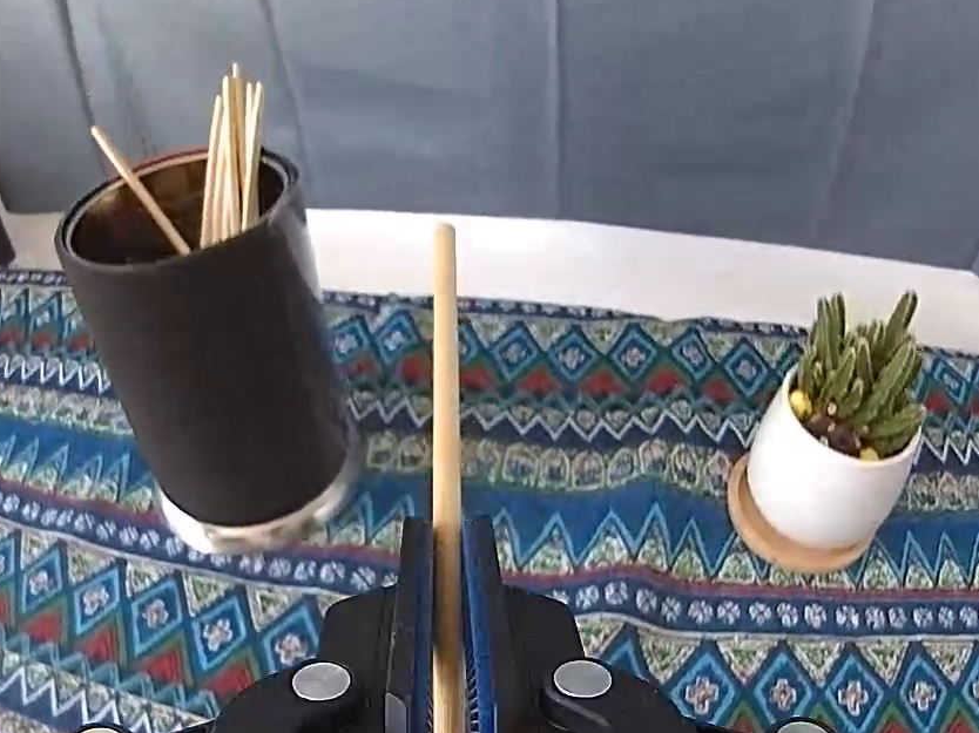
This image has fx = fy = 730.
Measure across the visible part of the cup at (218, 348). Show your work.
True size ≈ 9.7 cm
Edge pixels: (107, 374), (325, 324)
Apparent size = √((325 - 107)² + (374 - 324)²) = 224 px
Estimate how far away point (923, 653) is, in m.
0.258
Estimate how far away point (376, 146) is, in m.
0.525
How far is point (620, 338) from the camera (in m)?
0.432
